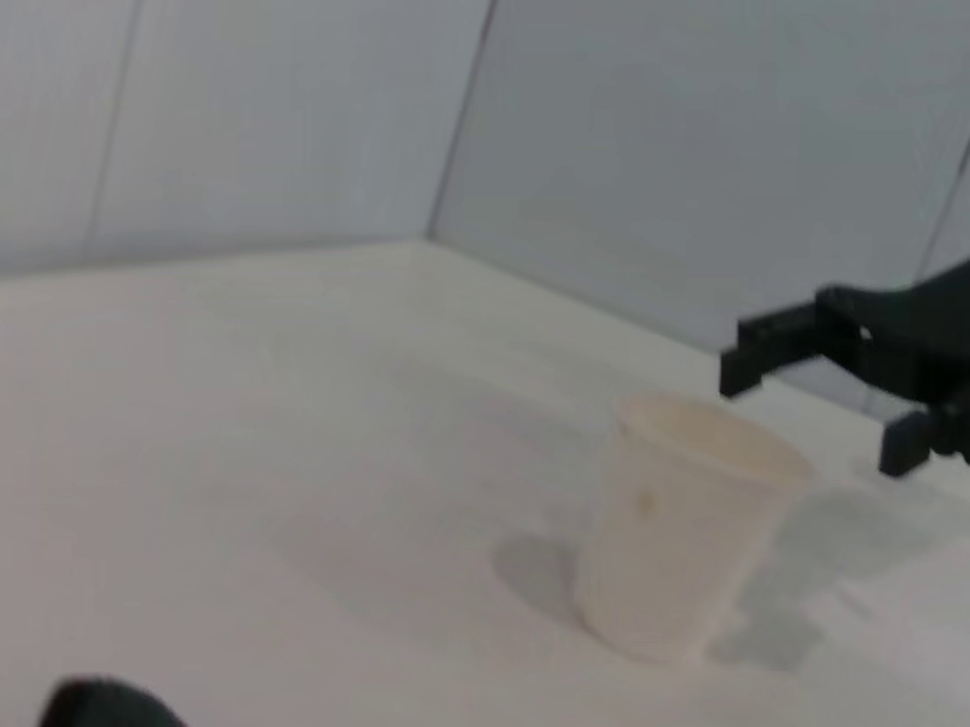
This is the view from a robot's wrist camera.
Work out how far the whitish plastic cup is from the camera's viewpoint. 35.2 cm
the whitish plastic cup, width 5.5 cm
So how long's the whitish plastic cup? 9.8 cm
